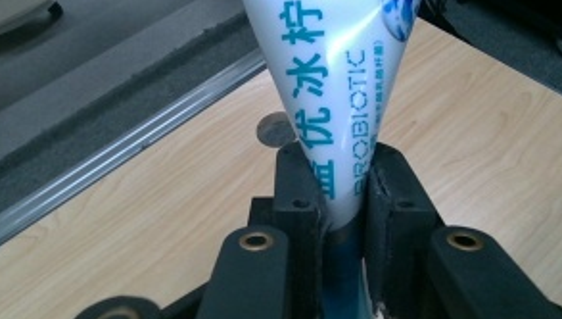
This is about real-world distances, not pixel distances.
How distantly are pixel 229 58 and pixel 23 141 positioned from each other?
708 mm

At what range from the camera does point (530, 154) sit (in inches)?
15.88

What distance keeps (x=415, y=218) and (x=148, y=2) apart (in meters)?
1.804

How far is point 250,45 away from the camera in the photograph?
4.819 ft

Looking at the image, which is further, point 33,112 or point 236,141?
point 33,112

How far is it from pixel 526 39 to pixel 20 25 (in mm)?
1880

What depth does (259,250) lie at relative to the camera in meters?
0.069

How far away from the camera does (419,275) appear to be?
0.078 metres

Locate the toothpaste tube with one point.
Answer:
[328, 56]

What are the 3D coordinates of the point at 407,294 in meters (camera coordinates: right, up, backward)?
(0.025, -0.027, -0.081)

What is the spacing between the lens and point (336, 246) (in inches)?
3.68

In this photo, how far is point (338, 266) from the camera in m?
0.094

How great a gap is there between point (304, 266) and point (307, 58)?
0.128ft

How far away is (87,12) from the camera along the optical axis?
169.1 cm

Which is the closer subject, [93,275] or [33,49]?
[93,275]

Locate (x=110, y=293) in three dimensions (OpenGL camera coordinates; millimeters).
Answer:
(-155, -121, -384)

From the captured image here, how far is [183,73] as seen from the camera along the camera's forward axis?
1429 mm
